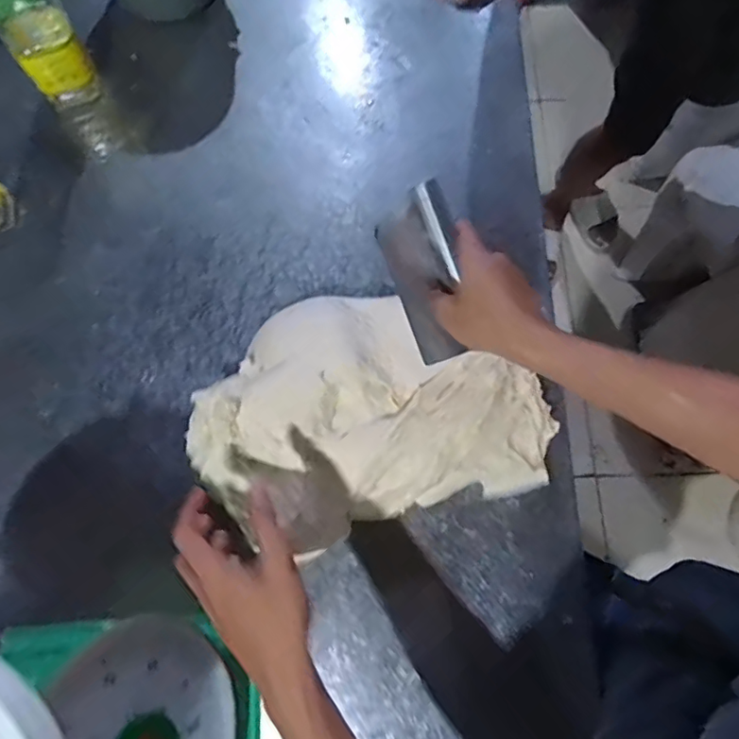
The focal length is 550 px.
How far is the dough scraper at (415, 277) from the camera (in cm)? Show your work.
Endpoints: (407, 196), (466, 352)
Physical size: about 15.3 cm
Size in the image = sqrt((466 - 407)^2 + (352 - 196)^2) = 167 px
Distance = focal length * physical size / size in the image = 550 * 15.3 / 167 = 50.4 cm
